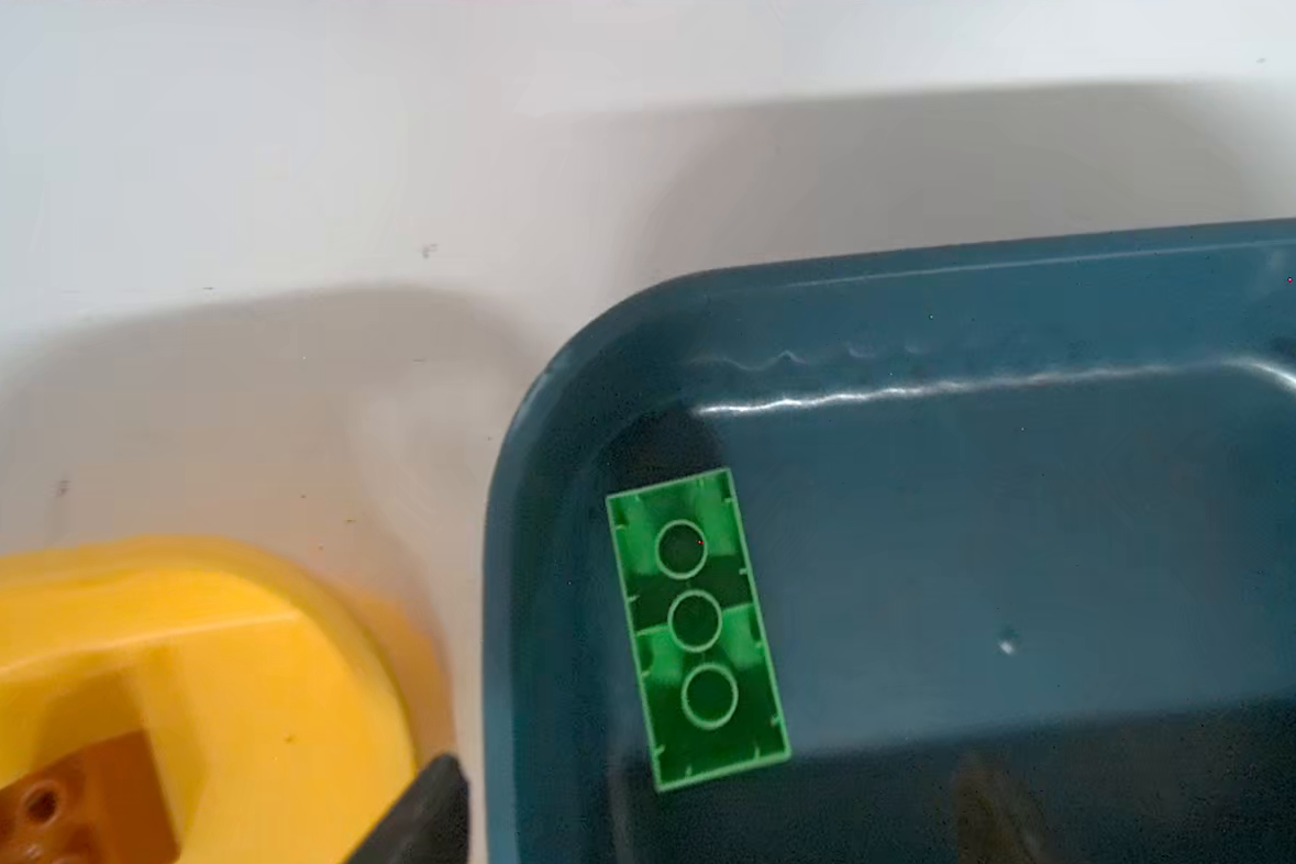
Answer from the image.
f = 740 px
Q1. If the brown-orange lego at pixel (70, 834)'s image x-coordinate (increasing rightward) were mistakenly reported using the long green lego at pixel (708, 683)'s, would the value be too small or too large?
Options: too large | too small
A1. too large

Q2. Which vertical line of a 3x3 composition grid lies closer to the brown-orange lego at pixel (70, 834): left or right?
Options: left | right
A2. left

Q3. A scan reads the image's pixels row by row starting from the top. Which does it reach first, the brown-orange lego at pixel (70, 834) or the long green lego at pixel (708, 683)?
Options: the long green lego | the brown-orange lego
A3. the long green lego

